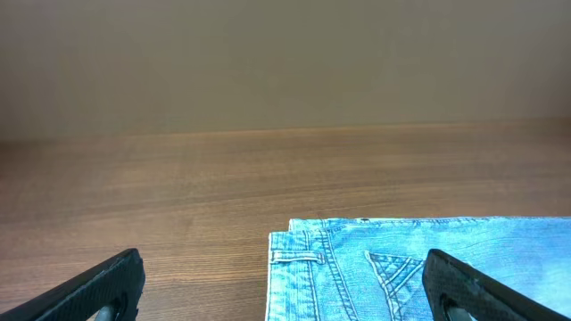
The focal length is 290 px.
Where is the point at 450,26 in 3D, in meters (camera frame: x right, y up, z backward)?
(0.307, 0.254, -0.538)

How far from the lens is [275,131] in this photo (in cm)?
60.1

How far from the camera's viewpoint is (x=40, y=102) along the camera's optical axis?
539 millimetres

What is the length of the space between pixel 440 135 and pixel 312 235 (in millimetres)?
429

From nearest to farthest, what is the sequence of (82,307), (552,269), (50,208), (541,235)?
(82,307) < (552,269) < (541,235) < (50,208)

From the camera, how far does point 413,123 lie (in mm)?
642

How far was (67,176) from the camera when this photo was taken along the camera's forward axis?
45.1 centimetres

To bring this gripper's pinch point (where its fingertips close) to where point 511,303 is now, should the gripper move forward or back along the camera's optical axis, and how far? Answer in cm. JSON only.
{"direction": "back", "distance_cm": 3.4}

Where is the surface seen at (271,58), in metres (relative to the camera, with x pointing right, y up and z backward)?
(-0.027, 0.192, -0.539)

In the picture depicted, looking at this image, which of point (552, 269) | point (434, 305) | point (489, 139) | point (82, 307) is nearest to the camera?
point (82, 307)

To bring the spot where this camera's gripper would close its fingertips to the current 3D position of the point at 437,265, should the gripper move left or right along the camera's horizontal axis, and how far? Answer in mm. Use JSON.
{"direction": "right", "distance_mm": 47}

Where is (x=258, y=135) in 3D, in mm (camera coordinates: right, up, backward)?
(-57, 53, -588)

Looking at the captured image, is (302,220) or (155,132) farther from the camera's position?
(155,132)

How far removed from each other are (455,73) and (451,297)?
63.3 centimetres

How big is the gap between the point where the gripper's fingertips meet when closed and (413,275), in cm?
22.3

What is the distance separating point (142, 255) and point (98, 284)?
279mm

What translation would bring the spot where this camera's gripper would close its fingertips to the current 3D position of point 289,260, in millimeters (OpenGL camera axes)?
(4, -58, -172)

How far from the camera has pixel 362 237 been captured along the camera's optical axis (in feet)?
1.010

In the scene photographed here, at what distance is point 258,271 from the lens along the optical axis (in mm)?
302

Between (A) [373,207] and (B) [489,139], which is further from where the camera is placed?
(B) [489,139]

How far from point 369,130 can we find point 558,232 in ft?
1.138

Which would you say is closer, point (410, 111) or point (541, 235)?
point (541, 235)

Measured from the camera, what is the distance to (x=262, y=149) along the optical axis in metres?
0.535

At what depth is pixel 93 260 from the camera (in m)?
0.310

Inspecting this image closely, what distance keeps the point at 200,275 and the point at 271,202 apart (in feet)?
0.453

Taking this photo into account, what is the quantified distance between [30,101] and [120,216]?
360 mm

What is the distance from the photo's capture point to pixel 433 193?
0.420 m
